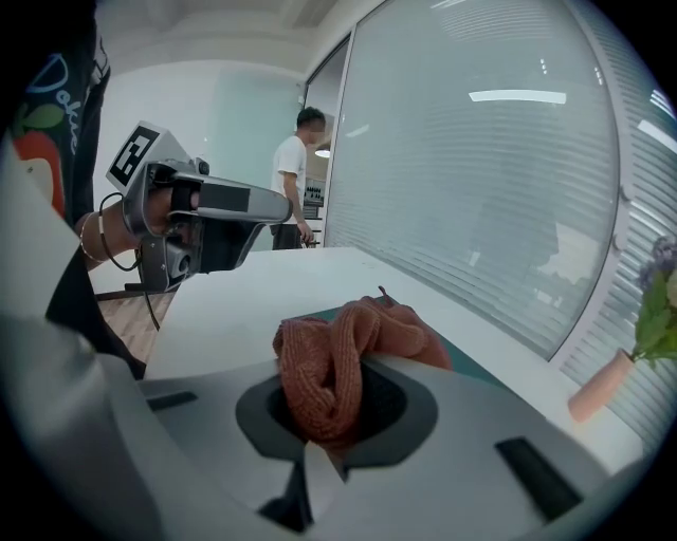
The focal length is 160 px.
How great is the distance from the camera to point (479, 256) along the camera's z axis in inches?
12.99

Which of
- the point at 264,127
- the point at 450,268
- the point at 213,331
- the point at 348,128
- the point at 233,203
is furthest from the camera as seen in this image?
the point at 264,127

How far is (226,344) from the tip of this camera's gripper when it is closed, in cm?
18.4

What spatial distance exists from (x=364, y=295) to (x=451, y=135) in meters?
0.52

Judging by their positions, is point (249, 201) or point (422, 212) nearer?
point (249, 201)

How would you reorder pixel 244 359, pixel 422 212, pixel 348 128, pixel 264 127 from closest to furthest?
pixel 244 359 < pixel 422 212 < pixel 348 128 < pixel 264 127

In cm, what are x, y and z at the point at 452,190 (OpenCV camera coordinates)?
(31.0, -21.3, 36.4)

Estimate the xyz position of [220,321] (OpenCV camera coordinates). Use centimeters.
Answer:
(-20.0, 9.1, 22.3)

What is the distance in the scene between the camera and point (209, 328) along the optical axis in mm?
204

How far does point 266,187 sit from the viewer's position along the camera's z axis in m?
1.50

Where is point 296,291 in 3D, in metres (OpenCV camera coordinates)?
(-0.098, 0.054, 0.351)

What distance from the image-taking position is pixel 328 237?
38.98 inches

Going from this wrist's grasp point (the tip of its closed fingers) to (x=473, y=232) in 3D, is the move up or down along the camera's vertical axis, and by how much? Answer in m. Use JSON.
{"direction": "up", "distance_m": 0.142}

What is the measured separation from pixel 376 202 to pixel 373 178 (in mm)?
106

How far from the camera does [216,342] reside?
7.26 inches

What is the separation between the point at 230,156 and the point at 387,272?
1776mm

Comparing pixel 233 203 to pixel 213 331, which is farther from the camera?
pixel 213 331

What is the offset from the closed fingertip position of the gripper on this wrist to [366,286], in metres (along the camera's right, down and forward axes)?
(0.076, -0.002, 0.304)

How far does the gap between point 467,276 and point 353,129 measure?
2.698ft

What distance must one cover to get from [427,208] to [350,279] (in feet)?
1.06

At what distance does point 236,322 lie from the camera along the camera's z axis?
0.752ft

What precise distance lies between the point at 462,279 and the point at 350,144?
0.78 meters

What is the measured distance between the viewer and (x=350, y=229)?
79.1cm

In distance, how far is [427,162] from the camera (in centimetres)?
40.5

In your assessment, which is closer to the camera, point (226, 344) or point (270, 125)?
point (226, 344)

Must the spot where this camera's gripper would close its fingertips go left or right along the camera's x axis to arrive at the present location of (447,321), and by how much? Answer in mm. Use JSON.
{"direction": "right", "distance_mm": 243}

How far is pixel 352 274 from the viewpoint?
0.47 meters
